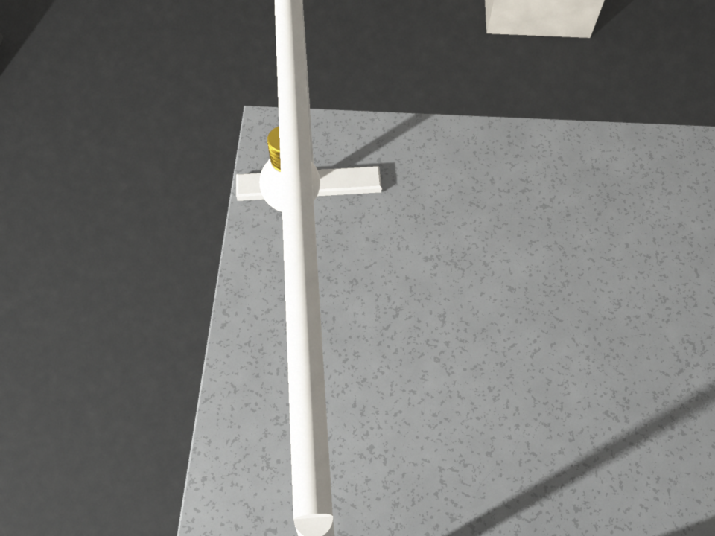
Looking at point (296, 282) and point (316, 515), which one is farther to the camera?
point (296, 282)

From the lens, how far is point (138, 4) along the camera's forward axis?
7.508 feet

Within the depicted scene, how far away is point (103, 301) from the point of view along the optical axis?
1.796 metres

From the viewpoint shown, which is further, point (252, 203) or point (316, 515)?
point (252, 203)

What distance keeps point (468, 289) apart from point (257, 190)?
0.254 metres

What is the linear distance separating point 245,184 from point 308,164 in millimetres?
508

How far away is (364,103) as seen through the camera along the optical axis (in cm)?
210.6

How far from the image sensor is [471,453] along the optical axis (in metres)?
0.686

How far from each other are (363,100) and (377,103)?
41mm

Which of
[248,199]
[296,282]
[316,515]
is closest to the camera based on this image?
[316,515]

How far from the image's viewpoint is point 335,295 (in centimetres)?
76.3

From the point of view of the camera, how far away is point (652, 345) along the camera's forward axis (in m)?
0.741

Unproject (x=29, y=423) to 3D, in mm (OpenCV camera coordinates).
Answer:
(-734, 349, 1649)

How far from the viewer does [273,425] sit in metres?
0.697

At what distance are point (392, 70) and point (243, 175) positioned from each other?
1.449m

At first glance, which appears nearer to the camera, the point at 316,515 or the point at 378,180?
the point at 316,515

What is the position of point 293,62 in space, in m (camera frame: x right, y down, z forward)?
(-0.030, -0.096, 0.344)

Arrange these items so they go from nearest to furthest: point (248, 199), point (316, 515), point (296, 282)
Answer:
point (316, 515) < point (296, 282) < point (248, 199)

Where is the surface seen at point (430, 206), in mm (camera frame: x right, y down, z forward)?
(81, -68, 818)

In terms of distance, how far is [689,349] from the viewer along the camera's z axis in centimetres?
73.9

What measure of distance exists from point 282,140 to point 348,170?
50.3 centimetres

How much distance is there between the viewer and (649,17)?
2.286 m

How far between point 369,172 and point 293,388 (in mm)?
575
